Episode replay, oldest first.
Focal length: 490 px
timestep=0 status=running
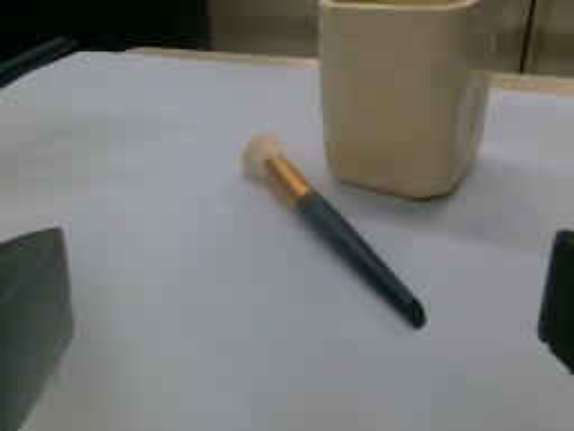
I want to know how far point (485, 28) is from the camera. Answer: Roughly 25.1 centimetres
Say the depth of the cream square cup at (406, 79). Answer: Roughly 24.5 centimetres
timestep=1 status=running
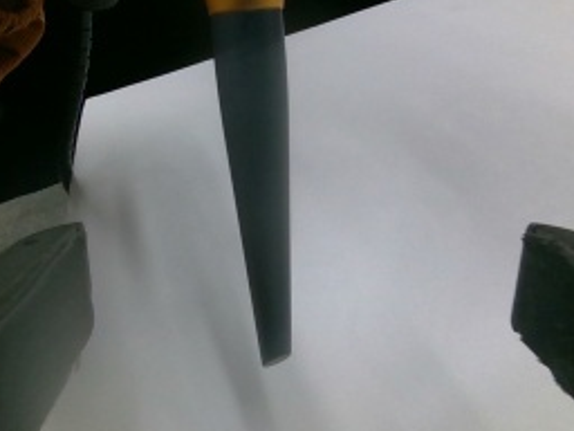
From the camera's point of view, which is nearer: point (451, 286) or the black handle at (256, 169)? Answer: The black handle at (256, 169)
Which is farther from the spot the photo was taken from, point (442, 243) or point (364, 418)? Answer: Point (442, 243)
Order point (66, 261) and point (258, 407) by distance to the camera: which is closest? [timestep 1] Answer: Point (66, 261)
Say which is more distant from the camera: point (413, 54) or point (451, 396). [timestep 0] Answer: Point (413, 54)
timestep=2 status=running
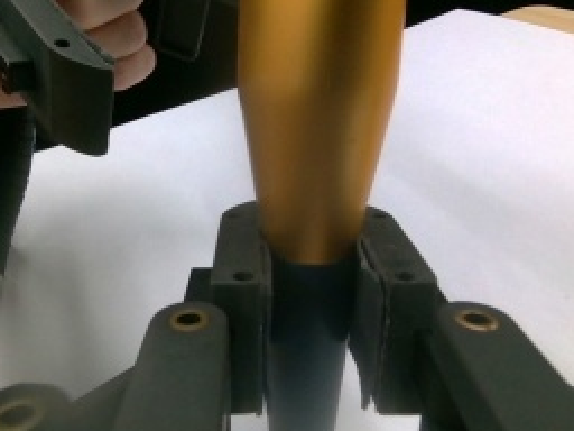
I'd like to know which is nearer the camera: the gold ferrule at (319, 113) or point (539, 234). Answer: The gold ferrule at (319, 113)
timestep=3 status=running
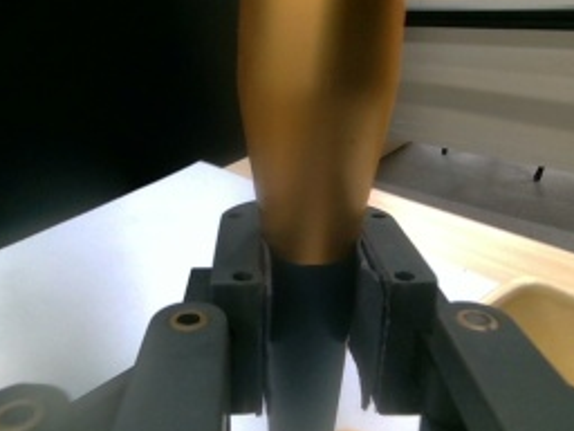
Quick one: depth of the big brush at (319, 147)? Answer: Roughly 7.6 centimetres
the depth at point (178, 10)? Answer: Roughly 135.5 centimetres
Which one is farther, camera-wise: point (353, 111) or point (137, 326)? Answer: Point (137, 326)
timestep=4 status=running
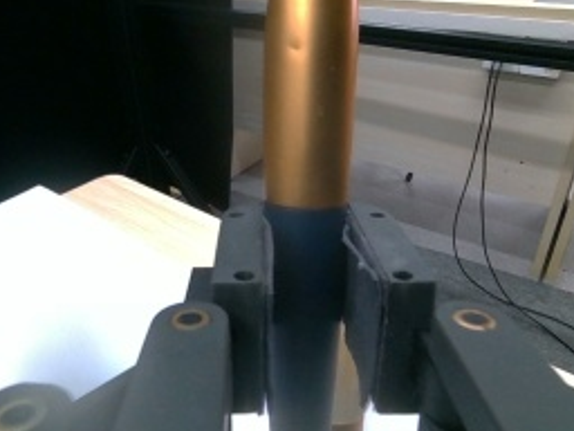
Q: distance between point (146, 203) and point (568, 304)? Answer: Roughly 125.4 centimetres
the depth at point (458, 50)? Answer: Roughly 89.0 centimetres
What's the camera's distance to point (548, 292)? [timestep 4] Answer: Roughly 140.7 centimetres
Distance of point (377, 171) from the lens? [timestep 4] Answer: Roughly 196.6 centimetres
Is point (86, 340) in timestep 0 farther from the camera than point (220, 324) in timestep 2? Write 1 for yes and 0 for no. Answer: 1
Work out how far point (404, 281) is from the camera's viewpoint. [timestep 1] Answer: Roughly 22.6 centimetres
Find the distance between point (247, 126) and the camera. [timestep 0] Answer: Roughly 39.9 centimetres
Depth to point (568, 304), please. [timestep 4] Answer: Roughly 136.9 centimetres
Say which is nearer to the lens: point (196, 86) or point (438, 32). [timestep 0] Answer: Point (438, 32)
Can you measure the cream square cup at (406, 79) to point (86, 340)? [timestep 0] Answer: Roughly 19.9 centimetres
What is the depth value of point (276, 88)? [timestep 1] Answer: Roughly 10.4 centimetres
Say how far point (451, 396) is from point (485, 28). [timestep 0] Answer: Roughly 18.0 centimetres
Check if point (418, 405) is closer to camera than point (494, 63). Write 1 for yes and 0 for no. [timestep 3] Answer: 1
